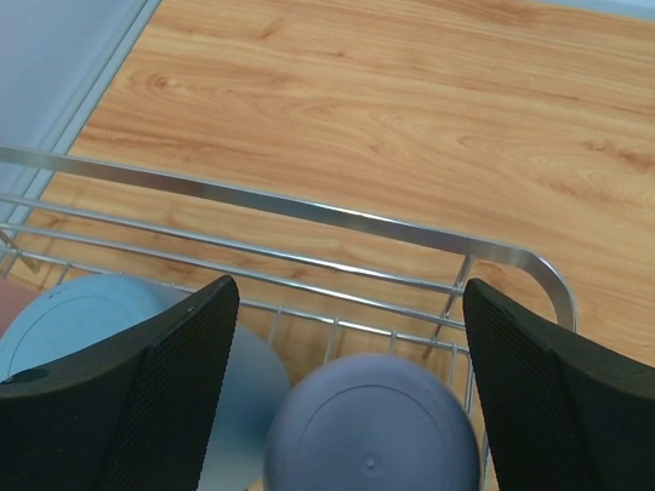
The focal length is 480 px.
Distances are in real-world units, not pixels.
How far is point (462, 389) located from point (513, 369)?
0.499ft

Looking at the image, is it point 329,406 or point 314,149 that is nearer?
point 329,406

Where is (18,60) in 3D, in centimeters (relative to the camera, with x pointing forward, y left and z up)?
(34.9, 22.4, 13.5)

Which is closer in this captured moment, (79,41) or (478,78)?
(478,78)

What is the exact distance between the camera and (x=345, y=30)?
35.7 centimetres

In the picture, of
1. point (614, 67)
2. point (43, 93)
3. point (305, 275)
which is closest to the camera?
point (305, 275)

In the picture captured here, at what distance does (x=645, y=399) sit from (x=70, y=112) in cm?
42.5

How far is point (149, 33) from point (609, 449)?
0.40 meters

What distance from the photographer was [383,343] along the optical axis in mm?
259

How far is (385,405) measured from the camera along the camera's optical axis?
11.7 centimetres

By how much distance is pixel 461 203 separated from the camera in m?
0.29

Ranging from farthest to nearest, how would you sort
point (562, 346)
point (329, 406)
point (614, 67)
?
point (614, 67) → point (329, 406) → point (562, 346)

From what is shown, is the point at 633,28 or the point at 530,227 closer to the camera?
the point at 530,227

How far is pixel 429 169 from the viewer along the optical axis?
11.91 inches

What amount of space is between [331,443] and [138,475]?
0.148 ft

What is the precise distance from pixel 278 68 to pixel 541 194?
204 millimetres

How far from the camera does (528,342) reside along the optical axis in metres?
0.10

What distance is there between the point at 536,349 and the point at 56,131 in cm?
39.9

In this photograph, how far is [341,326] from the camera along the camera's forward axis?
0.27 meters

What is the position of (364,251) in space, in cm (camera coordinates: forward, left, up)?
(28.2, -2.2, -0.3)

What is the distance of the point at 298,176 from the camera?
307mm

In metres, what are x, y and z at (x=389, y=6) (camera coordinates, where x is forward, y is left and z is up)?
(0.365, -0.049, 0.189)

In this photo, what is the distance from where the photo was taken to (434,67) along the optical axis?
338mm
